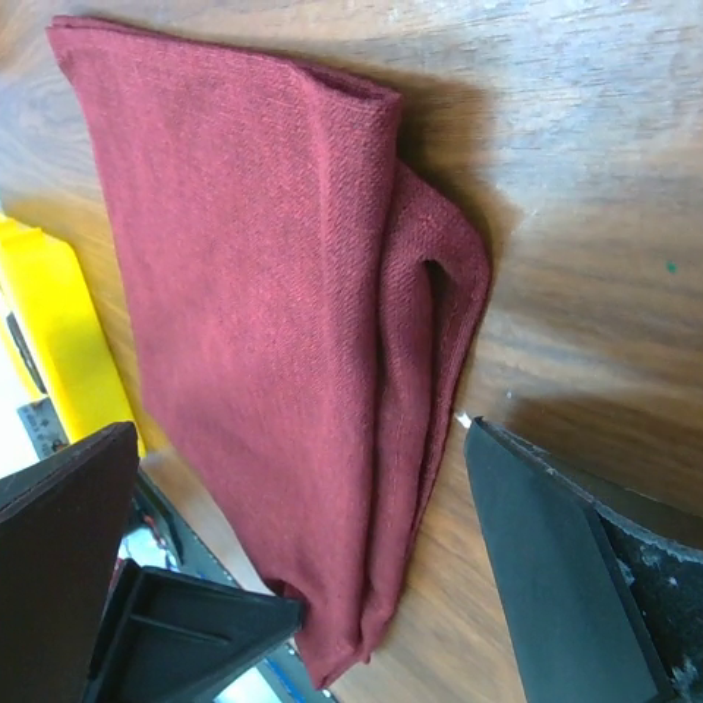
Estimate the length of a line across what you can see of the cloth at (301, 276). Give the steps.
Real span ≈ 21.4 cm
Endpoints: (242, 50), (390, 616)
Span in pixels = √((390 - 242)² + (616 - 50)²) = 585 px
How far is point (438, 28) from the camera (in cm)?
11.8
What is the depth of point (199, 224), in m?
0.242
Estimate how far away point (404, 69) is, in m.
0.129
